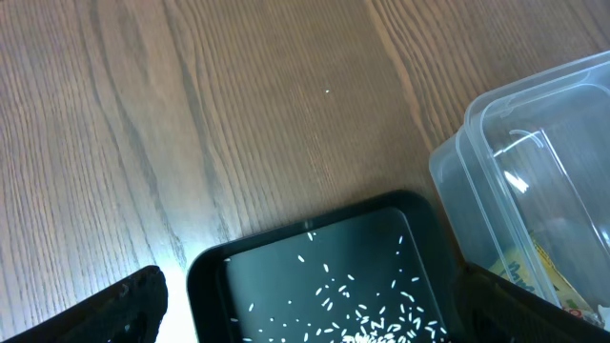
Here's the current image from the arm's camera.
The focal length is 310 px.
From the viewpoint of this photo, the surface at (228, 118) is 284 millimetres away.
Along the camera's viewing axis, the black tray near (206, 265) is 249 millimetres out.
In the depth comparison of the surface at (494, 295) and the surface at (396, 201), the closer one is the surface at (494, 295).
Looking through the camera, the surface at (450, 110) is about 285 millimetres away.
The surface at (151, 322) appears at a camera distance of 92 millimetres.
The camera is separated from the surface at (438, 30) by 299 millimetres.
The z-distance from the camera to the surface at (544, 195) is 267 millimetres.
